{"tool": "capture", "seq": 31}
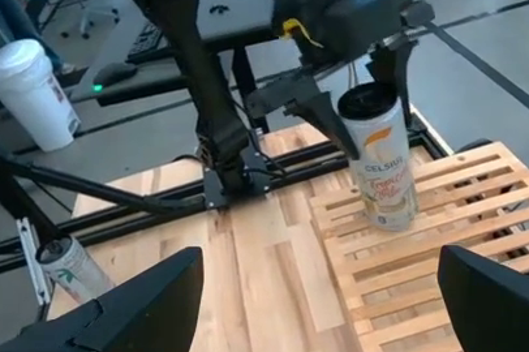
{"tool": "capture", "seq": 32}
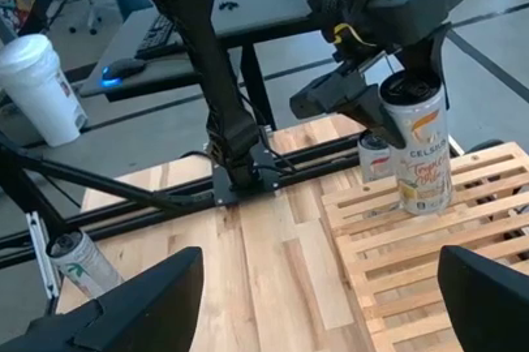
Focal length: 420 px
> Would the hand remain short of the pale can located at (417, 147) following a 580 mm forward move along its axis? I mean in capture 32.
no
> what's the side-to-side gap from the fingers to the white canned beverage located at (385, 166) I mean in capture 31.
right: 83 mm
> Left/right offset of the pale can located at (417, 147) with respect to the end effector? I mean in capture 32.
right: 114 mm
